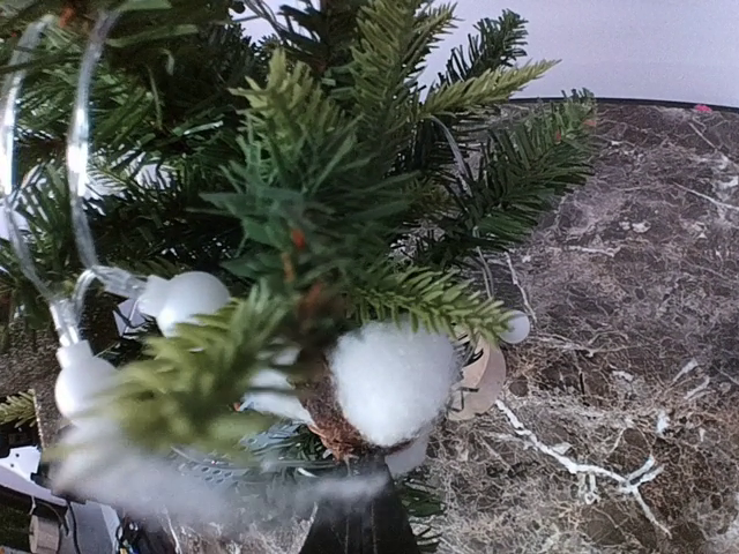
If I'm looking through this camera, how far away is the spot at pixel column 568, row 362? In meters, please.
Around 0.265 m.
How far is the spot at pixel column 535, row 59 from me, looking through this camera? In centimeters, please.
Around 40.3 cm.
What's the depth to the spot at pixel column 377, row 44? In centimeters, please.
Around 8.1 cm.
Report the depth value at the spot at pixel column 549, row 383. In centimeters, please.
Around 26.7 cm.
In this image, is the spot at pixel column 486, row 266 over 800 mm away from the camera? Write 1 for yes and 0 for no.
0
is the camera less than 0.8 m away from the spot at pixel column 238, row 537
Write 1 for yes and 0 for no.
1
